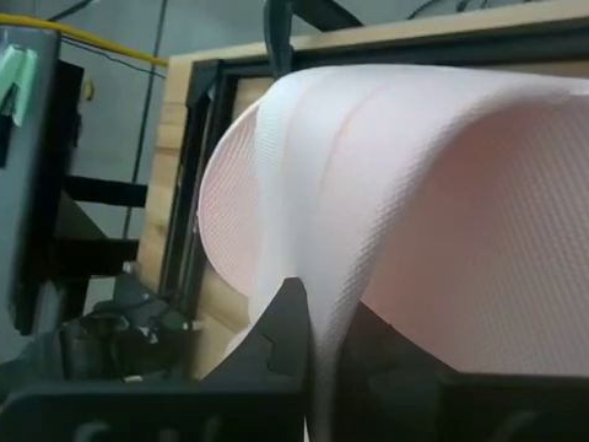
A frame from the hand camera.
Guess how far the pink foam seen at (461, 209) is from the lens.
around 125 mm
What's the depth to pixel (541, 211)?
around 116 mm
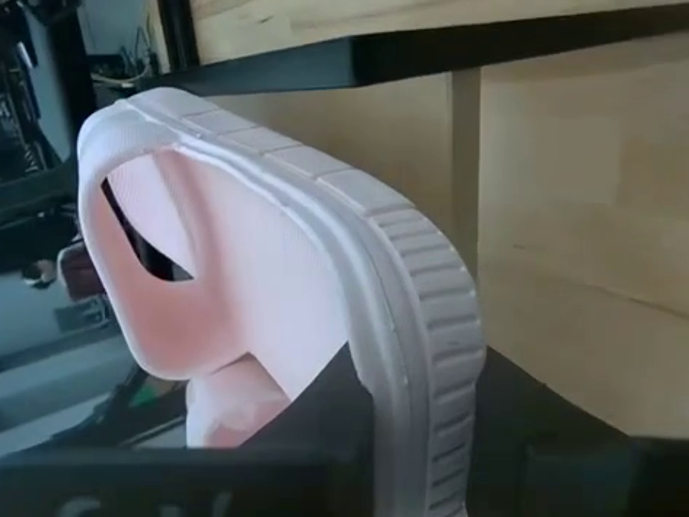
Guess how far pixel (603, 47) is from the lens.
around 218 mm
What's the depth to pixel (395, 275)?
around 83 mm
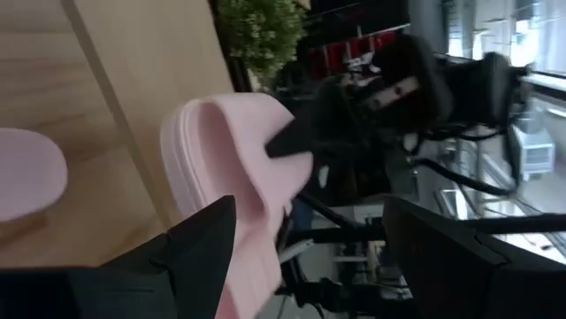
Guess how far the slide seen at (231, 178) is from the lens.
around 190 mm
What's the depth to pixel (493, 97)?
around 227 mm
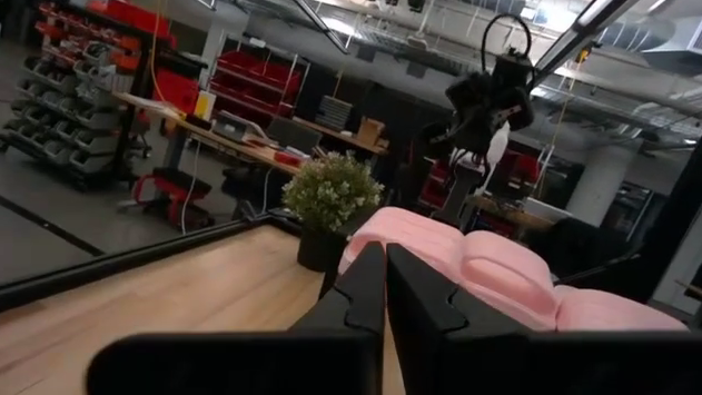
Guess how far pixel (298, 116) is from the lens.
around 4850 mm
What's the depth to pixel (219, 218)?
around 2825 mm
